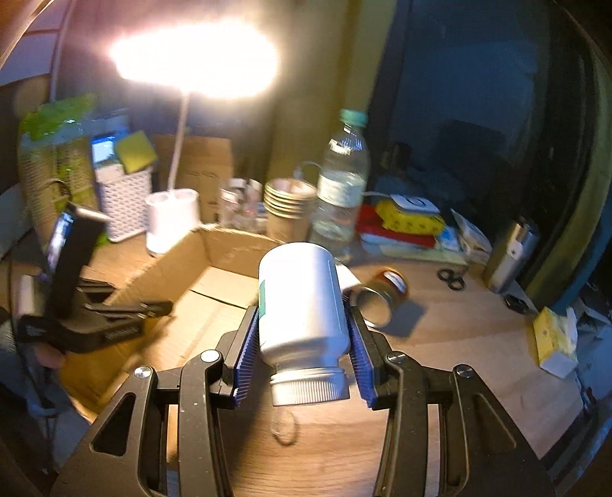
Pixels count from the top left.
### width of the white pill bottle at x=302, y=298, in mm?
38 millimetres.

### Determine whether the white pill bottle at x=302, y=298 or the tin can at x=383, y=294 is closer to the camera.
The white pill bottle.

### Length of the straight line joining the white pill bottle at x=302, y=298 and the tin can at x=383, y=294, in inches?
7.3 inches.

